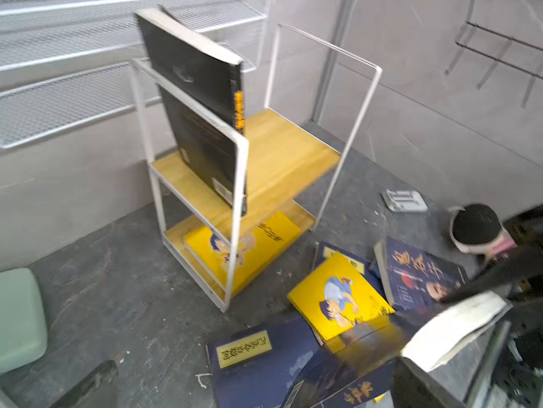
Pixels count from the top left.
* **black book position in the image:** <199, 97>
